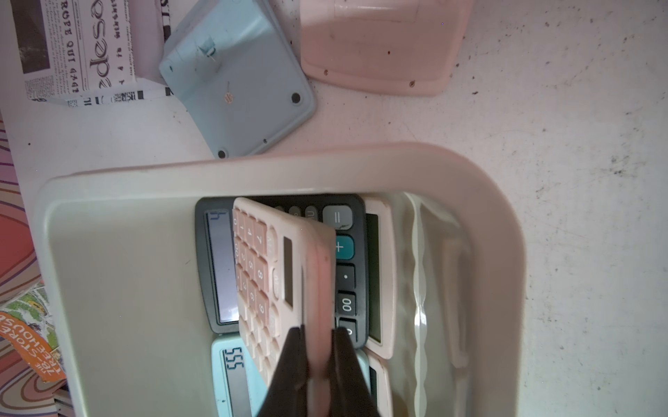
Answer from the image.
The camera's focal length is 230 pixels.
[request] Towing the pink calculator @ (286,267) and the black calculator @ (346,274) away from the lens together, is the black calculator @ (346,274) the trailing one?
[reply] No
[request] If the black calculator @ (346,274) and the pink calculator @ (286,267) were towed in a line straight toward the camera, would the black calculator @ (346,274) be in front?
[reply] No
